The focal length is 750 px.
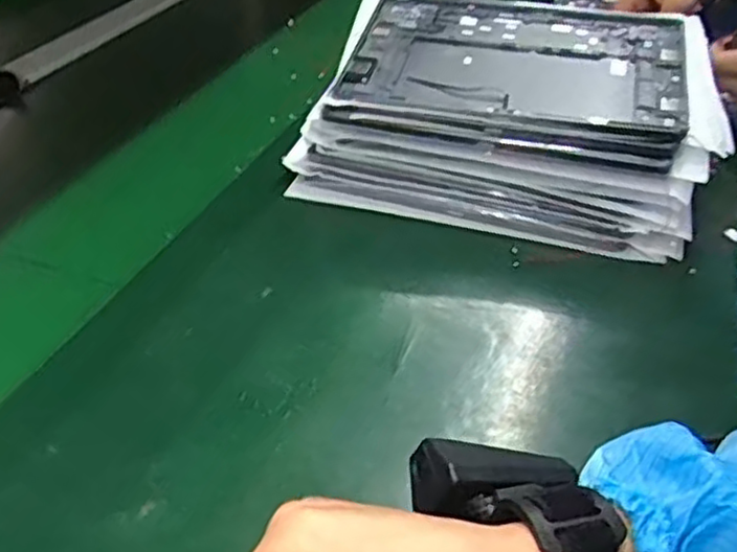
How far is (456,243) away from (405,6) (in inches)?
9.40

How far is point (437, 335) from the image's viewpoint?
471 mm

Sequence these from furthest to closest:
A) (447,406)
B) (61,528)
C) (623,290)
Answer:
(623,290), (447,406), (61,528)

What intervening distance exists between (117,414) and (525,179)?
1.046 ft

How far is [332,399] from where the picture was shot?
1.399ft

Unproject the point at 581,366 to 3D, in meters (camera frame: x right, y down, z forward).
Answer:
(0.130, 0.055, 0.453)

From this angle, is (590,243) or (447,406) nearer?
(447,406)

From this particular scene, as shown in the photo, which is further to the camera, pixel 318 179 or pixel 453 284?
pixel 318 179

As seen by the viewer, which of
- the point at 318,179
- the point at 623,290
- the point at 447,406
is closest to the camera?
the point at 447,406

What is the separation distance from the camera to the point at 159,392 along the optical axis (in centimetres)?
42.7

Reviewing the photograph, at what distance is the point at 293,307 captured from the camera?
496mm

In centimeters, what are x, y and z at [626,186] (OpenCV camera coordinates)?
(18.0, -6.2, 52.3)

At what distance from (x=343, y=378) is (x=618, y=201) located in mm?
239

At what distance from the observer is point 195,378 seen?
1.437 feet

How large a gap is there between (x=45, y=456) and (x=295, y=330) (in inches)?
6.44

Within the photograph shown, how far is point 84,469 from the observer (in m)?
0.38

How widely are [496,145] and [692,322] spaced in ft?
0.59

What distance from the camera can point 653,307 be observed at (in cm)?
49.8

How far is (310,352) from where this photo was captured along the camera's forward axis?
0.46 metres

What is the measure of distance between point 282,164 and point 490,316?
219mm

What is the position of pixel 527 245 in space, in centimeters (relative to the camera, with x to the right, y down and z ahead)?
(11.6, -2.2, 54.8)

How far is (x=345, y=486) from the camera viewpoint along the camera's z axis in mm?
378
